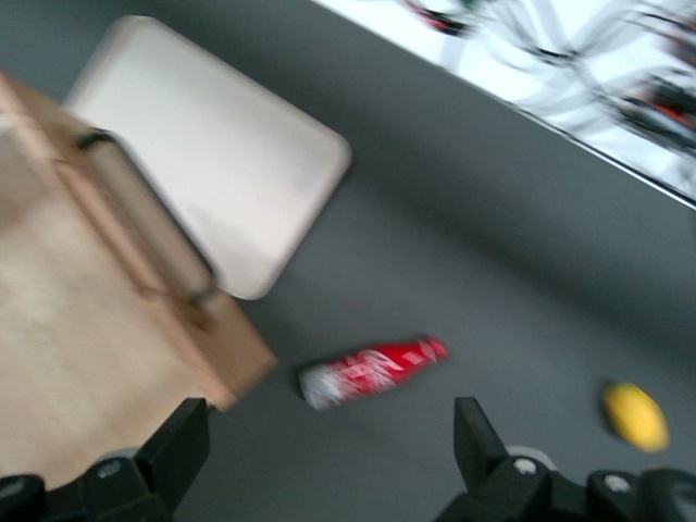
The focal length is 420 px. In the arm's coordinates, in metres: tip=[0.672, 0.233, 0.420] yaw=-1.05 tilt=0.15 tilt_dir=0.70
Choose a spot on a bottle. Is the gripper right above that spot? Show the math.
Bottle: pixel (370, 369)
Going straight down, the gripper lands at: (357, 306)
Gap right in the image ≈ 0.016 m
Gap up in the image ≈ -0.081 m
Image right, in the arm's axes = (cos(yaw), sin(yaw)) = (cos(-1.05), sin(-1.05)) = (0.498, -0.867)
Image up, in the arm's axes = (-sin(yaw), cos(yaw)) = (0.867, 0.498)
Move = gap right × image right + gap up × image up = 0.016 × (0.498, -0.867) + (-0.081) × (0.867, 0.498) = (-0.062, -0.054) m
Goal = tip + move = (0.672, 0.233) + (-0.062, -0.054) = (0.610, 0.179) m
Length of the move = √((-0.062)² + (-0.054)²) = 0.082 m
Lined up (within 0.02 m)? 0.082 ≥ 0.02, so no
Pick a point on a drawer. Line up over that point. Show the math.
Drawer: pixel (76, 294)
Going straight down, the gripper lands at: (357, 306)
Gap right in the image ≈ -0.225 m
Gap up in the image ≈ 0.036 m
Image right, in the arm's axes = (cos(yaw), sin(yaw)) = (cos(-1.05), sin(-1.05)) = (0.498, -0.867)
Image up, in the arm's axes = (-sin(yaw), cos(yaw)) = (0.867, 0.498)
Move = gap right × image right + gap up × image up = -0.225 × (0.498, -0.867) + 0.036 × (0.867, 0.498) = (-0.081, 0.213) m
Goal = tip + move = (0.672, 0.233) + (-0.081, 0.213) = (0.591, 0.446) m
Length of the move = √((-0.081)² + 0.213²) = 0.228 m
Lined up to begin with (within 0.02 m)? 0.228 ≥ 0.02, so no
